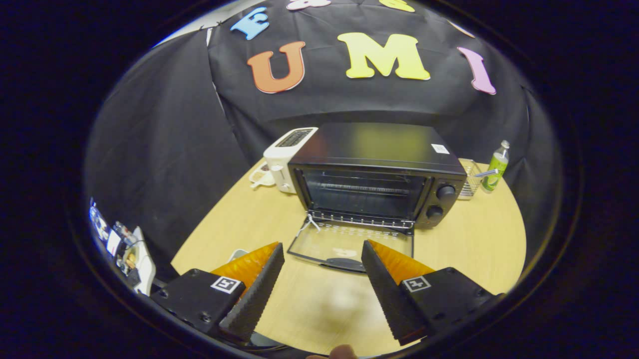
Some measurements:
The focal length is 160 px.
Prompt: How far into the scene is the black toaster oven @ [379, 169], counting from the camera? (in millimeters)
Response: ~243 mm

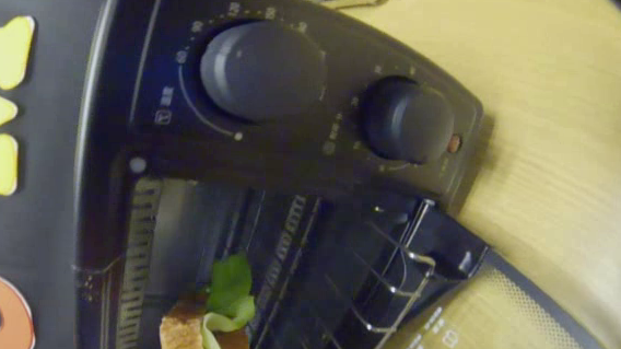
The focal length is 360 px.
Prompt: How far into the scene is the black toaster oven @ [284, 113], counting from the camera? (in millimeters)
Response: ~97 mm

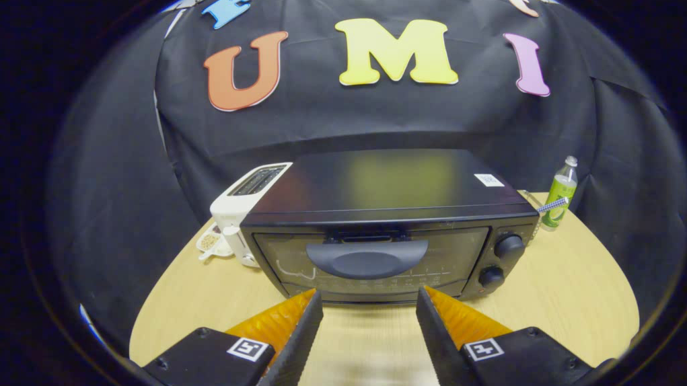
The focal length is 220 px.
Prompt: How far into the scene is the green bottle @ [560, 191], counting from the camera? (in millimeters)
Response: ~292 mm

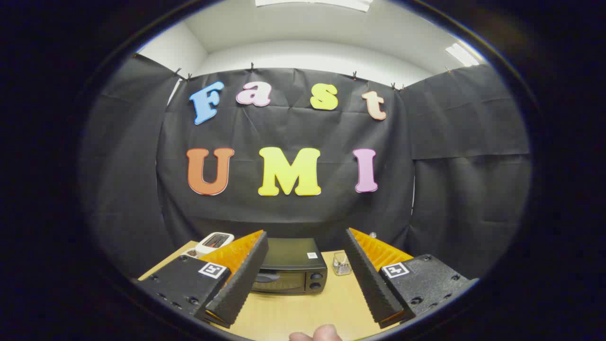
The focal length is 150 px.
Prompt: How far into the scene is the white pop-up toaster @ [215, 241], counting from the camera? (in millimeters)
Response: ~499 mm

